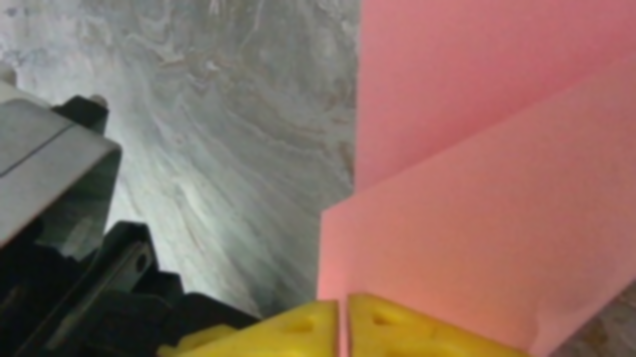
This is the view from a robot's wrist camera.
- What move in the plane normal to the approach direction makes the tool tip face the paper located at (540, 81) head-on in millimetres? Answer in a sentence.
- The in-plane displacement between the gripper axis and the paper located at (540, 81) amounts to 30 mm to the right and 47 mm up.
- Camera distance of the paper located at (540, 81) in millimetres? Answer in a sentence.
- The paper located at (540, 81) lies at roughly 76 mm from the camera.
